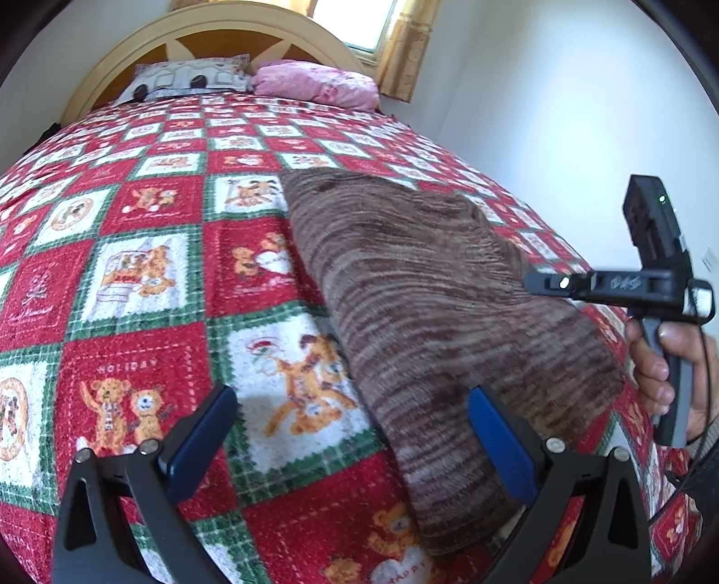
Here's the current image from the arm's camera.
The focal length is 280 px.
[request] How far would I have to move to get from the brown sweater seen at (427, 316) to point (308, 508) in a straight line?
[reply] 10.4 centimeters
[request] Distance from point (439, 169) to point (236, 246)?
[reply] 53.2 centimeters
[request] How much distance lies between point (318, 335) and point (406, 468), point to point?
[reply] 8.5 centimeters
